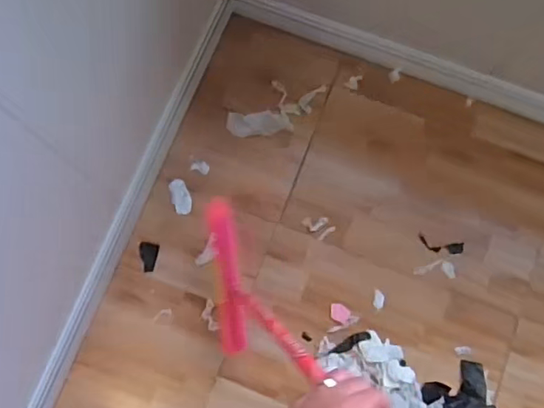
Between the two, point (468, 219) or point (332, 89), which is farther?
point (332, 89)

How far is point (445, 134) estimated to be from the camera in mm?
1333

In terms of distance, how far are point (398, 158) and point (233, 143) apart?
0.398 metres

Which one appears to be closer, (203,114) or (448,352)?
(448,352)

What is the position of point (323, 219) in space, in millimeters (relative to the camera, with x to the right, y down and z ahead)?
(117, 36, 1267)

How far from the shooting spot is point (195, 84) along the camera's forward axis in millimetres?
1362

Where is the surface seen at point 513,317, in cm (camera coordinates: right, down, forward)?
(53.1, 25.0, 122.6)

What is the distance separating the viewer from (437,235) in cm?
126.7

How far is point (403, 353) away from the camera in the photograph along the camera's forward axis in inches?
47.99

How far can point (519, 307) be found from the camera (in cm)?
123.0

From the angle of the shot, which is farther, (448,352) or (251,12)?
(251,12)

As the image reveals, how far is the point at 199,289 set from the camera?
124.2 centimetres

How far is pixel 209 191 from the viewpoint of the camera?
1.310 metres

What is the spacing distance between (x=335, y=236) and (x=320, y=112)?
0.316 metres

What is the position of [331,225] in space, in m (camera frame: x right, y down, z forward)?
(0.137, 0.048, 1.282)

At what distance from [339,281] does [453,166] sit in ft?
1.248

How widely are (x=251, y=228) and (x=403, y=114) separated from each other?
0.460 metres

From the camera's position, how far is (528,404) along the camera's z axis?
119.3cm

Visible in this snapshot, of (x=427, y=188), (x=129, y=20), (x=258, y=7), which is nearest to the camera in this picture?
(x=129, y=20)

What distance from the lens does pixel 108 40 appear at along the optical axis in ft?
3.308

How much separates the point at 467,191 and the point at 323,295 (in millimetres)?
416

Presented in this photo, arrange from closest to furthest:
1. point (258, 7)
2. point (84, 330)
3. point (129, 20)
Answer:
point (129, 20)
point (84, 330)
point (258, 7)

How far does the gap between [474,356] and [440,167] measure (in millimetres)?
430
